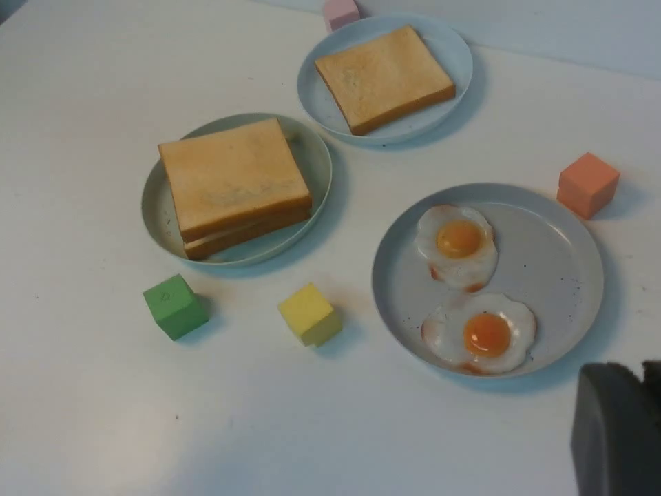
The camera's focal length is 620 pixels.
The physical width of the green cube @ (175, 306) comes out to 3.8cm.
